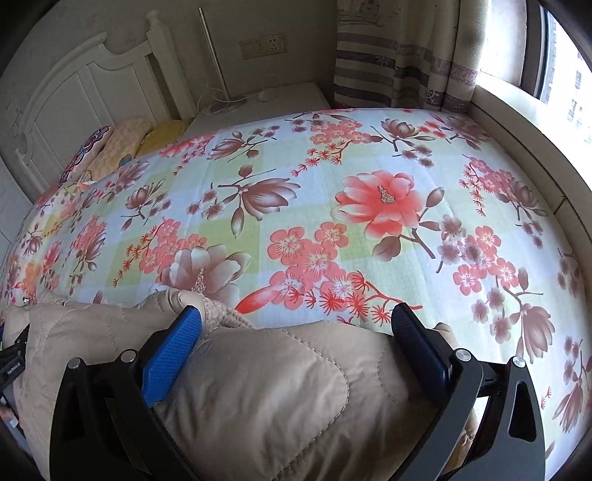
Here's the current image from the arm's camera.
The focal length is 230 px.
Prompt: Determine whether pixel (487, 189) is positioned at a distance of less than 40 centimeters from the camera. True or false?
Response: true

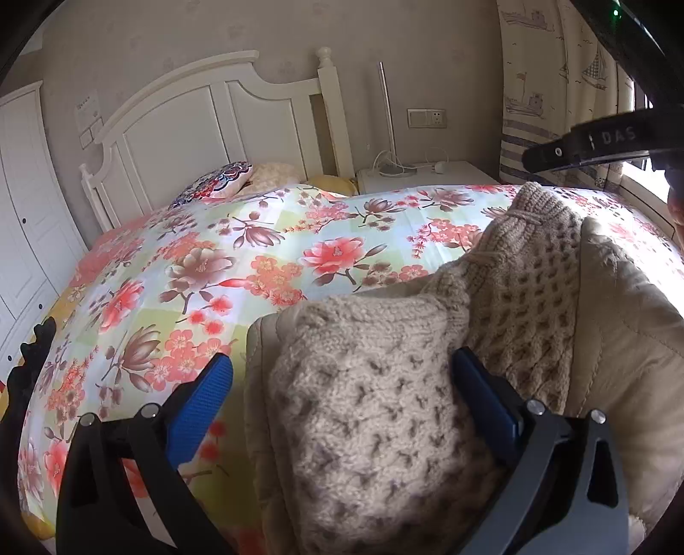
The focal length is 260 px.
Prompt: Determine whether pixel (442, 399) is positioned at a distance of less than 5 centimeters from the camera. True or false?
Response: false

